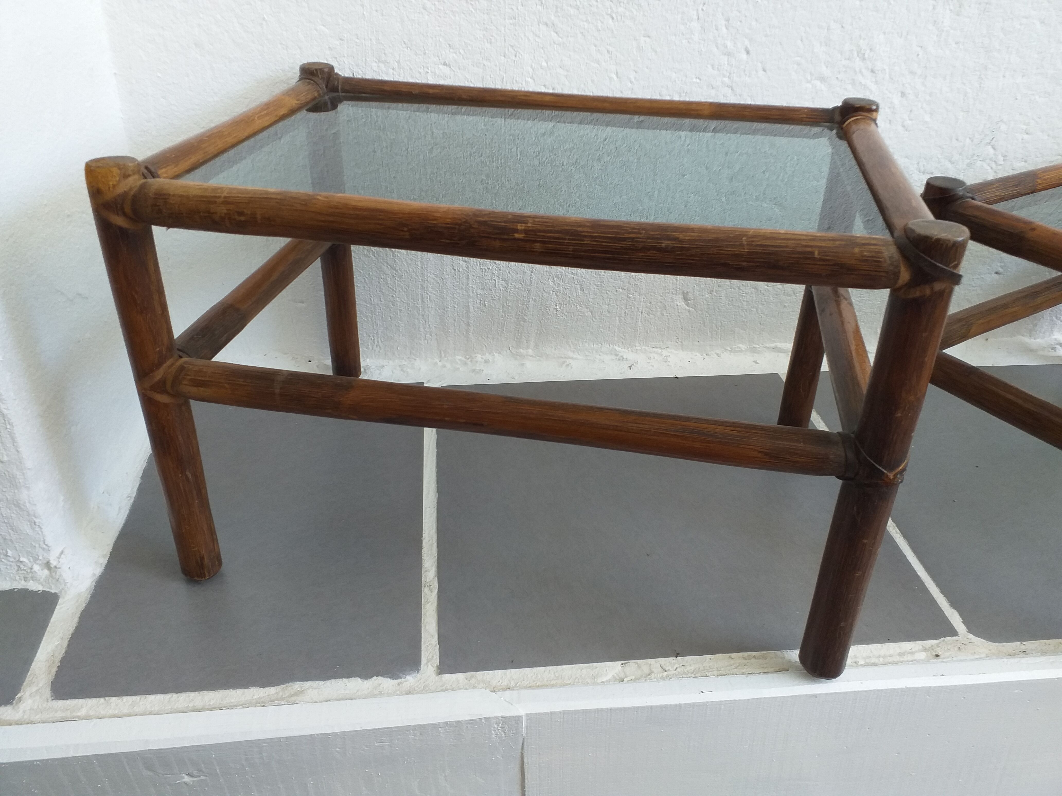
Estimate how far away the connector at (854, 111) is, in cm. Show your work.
Edges: (836, 111), (878, 108)
True size ≈ 4.1 cm
Size in the image = √((878 − 836)² + (111 − 108)²) = 42 px
Focal length ≈ 830 px
Depth = focal length × true size ÷ size in the image = 830 × 4.1 ÷ 42 = 81.0 cm
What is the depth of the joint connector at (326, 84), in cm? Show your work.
Edges: (320, 61), (320, 112)
True size ≈ 5.5 cm
Size in the image = 112 − 61 = 51 px
Depth = focal length × true size ÷ size in the image = 830 × 5.5 ÷ 51 = 89.5 cm
